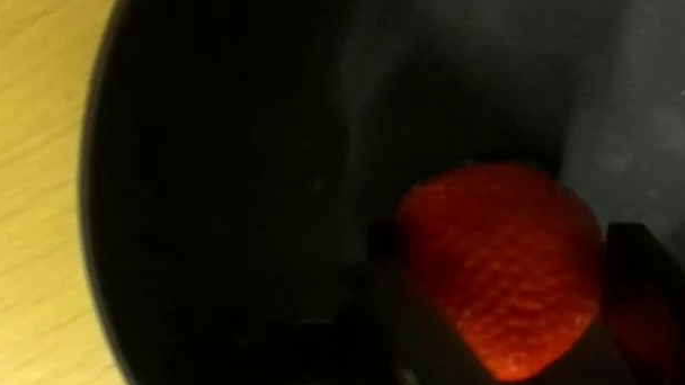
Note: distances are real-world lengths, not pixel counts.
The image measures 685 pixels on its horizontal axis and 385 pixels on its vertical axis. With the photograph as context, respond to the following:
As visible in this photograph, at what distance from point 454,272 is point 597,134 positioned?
6.1 cm

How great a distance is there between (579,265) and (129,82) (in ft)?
0.289

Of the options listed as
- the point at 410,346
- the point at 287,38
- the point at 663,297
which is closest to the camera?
the point at 410,346

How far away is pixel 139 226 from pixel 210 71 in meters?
0.031

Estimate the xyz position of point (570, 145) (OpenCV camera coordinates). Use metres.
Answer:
(0.053, -0.011, 0.190)

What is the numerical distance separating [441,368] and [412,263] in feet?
0.171

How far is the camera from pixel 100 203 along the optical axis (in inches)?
5.11

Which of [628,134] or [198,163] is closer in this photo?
[198,163]

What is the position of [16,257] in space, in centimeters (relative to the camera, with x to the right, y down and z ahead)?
(-8.3, 1.6, 21.3)

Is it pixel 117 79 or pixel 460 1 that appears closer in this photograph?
pixel 117 79

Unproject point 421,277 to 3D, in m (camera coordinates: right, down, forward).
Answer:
(0.015, 0.016, 0.152)

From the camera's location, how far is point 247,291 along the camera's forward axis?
0.175m

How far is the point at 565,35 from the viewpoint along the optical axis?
0.583 feet

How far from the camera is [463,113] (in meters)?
0.187

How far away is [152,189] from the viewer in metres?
0.146

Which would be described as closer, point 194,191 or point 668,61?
point 194,191

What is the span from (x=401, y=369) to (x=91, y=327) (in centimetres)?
14.3

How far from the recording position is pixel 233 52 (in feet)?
0.506

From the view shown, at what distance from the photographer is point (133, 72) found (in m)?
0.126

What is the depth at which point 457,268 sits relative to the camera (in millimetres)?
151

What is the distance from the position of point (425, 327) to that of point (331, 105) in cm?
7.6

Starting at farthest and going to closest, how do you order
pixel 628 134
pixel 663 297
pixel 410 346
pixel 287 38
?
pixel 628 134
pixel 287 38
pixel 663 297
pixel 410 346

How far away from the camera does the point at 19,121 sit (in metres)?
0.194
